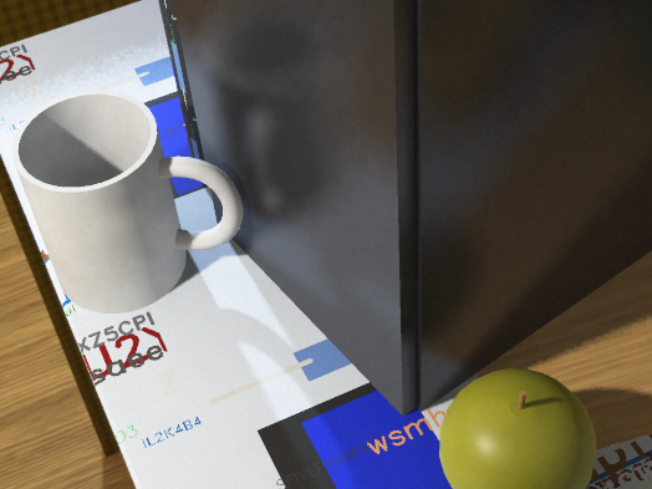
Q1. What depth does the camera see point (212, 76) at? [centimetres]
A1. Roughly 52.7cm from the viewpoint.

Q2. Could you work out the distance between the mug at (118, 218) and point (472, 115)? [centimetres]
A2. Around 19.7cm, point to point.

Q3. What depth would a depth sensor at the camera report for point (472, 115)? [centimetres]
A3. Looks like 42.3cm.

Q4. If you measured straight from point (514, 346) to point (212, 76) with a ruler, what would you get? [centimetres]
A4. About 19.4cm, straight-line.

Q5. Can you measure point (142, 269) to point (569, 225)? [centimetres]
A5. Around 20.8cm.

